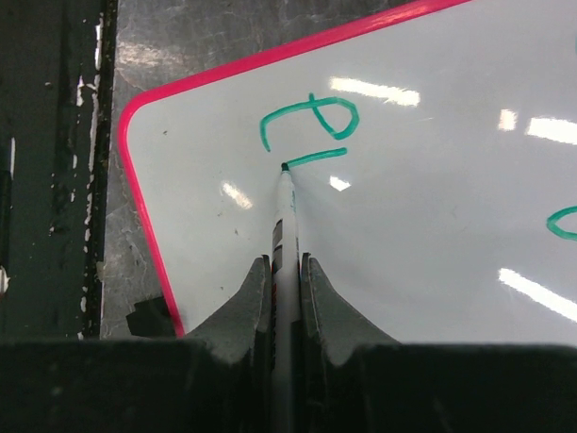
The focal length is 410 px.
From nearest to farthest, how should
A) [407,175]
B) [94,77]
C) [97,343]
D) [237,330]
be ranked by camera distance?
1. [97,343]
2. [237,330]
3. [407,175]
4. [94,77]

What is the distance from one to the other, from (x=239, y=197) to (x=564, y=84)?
13.8 centimetres

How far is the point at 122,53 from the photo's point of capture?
0.758ft

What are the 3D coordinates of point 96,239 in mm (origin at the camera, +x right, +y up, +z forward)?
(-112, -13, 238)

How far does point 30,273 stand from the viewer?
0.228 meters

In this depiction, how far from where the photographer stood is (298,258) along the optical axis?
13.3 centimetres

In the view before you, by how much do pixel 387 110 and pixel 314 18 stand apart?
0.135 meters

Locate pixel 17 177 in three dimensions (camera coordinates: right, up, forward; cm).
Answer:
(-14.6, 2.1, 22.1)

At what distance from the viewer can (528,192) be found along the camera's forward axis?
15.4 cm

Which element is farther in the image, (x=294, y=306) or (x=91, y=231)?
(x=91, y=231)

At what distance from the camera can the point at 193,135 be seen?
0.648 ft

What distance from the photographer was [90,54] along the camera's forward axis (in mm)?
225

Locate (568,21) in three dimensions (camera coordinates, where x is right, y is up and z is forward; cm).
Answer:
(9.5, 6.6, 13.6)

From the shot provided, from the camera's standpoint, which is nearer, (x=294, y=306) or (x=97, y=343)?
(x=97, y=343)

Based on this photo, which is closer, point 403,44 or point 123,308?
point 403,44

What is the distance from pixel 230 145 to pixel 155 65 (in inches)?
3.41

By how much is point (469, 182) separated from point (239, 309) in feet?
0.373

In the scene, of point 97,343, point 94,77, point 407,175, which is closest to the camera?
point 97,343

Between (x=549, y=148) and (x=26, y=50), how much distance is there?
25.0 centimetres

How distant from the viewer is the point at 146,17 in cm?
23.3

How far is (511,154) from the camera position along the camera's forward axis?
0.501ft

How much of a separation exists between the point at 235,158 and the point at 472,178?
104 millimetres

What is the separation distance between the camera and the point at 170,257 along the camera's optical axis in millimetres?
221
